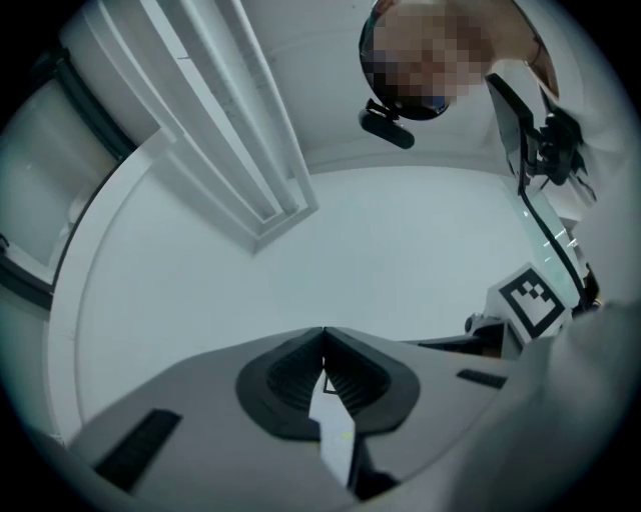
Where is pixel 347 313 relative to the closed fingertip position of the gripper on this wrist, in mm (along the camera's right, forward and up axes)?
(129, 709, -278)

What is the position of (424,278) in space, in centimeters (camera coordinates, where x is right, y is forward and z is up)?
(61.4, 81.2, -14.1)

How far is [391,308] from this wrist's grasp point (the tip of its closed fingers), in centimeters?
81.5

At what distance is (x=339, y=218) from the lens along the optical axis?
1.084m

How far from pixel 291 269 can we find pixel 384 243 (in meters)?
0.630

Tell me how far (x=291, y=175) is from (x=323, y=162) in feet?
1.283

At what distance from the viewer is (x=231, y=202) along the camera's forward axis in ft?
2.881

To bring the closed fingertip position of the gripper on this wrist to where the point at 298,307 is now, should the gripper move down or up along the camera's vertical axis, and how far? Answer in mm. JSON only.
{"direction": "down", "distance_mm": 262}

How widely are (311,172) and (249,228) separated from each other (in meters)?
0.830

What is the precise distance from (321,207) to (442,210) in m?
0.952

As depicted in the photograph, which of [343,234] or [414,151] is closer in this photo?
[343,234]

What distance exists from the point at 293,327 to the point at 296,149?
1007mm

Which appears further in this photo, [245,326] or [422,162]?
[422,162]

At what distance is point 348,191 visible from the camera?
3.871 ft

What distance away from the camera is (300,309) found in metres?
0.870

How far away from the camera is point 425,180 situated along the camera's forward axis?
1.100 m

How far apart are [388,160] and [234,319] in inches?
74.79

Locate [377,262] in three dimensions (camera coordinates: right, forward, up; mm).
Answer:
(337, 907, -44)

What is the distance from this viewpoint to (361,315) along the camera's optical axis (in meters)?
0.803

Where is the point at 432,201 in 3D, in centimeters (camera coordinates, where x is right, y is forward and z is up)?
(86.2, 100.4, 42.7)

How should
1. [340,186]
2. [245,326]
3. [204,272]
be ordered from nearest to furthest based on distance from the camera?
[204,272] → [245,326] → [340,186]

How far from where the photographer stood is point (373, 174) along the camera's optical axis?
3.983 ft

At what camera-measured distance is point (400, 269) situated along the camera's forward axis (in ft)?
2.828

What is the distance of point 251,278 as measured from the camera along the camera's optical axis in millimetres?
1005

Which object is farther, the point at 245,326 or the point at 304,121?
the point at 304,121

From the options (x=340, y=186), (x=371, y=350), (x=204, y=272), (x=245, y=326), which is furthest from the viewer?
(x=340, y=186)

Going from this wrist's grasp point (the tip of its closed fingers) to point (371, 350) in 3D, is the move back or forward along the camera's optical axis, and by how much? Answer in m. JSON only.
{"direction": "back", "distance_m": 0.038}
